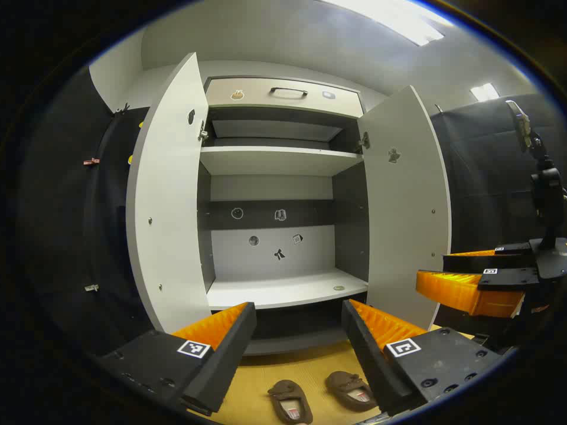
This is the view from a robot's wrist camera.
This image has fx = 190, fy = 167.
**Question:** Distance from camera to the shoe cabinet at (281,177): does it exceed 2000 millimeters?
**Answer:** no

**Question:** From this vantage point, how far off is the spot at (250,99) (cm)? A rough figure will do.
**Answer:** Roughly 46 centimeters from the viewpoint.

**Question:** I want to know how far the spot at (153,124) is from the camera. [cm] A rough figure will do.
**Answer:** Roughly 16 centimeters.

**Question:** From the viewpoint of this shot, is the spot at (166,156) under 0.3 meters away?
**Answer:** yes

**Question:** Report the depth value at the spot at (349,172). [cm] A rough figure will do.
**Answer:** I'd say 65 centimeters.

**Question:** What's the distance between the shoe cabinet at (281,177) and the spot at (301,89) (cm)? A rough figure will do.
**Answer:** ~39 centimeters

